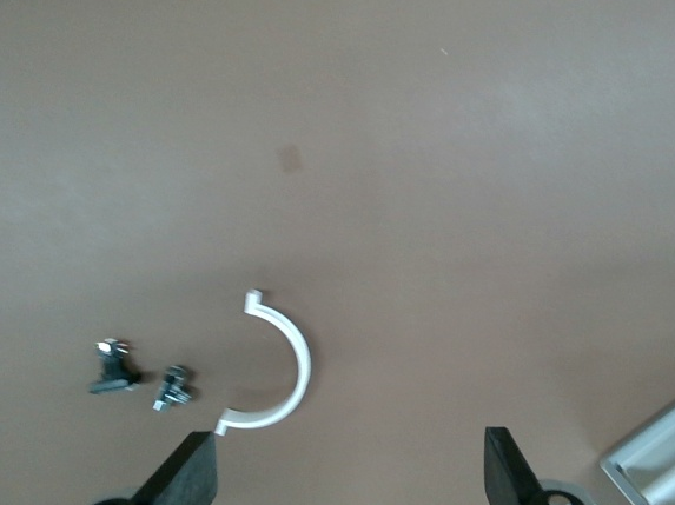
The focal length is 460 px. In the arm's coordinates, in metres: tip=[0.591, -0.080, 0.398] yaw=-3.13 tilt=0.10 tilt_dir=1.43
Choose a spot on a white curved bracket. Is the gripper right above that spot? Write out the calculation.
White curved bracket: at (304, 366)
Going straight down, the gripper lands at: (377, 258)
Offset right in the picture ≈ -0.094 m
Offset up in the picture ≈ -0.134 m
Picture right, in the arm's axes = (cos(yaw), sin(yaw)) = (cos(-3.13), sin(-3.13)) = (-1.000, -0.012)
Picture up, in the arm's axes = (-sin(yaw), cos(yaw)) = (0.012, -1.000)
Move = offset right × picture right + offset up × picture up = -0.094 × (-1.000, -0.012) + (-0.134) × (0.012, -1.000) = (0.092, 0.135) m
Goal = tip + move = (0.591, -0.080) + (0.092, 0.135) = (0.683, 0.055) m
Distance to move = √(0.092² + 0.135²) = 0.163 m
Lined up (within 0.02 m)? 0.163 ≥ 0.02, so no
